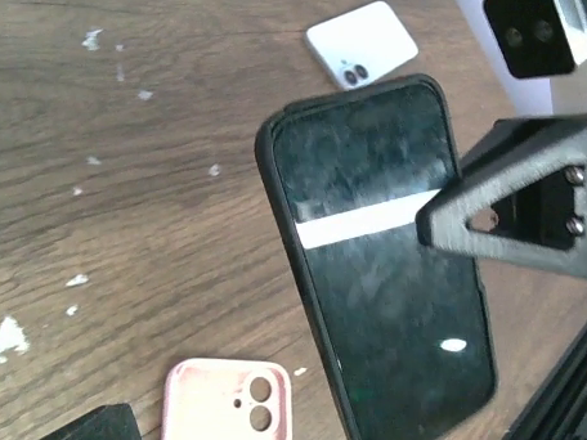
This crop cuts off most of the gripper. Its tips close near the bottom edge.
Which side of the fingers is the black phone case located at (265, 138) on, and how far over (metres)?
Approximately 0.034 metres left.

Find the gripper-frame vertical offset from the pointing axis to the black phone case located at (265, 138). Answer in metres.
For the arm to point straight at the black phone case located at (265, 138), its up/down shift in the gripper's own frame is 0.036 metres up.

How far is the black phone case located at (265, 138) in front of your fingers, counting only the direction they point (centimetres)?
The black phone case located at (265, 138) is 8.9 centimetres ahead.

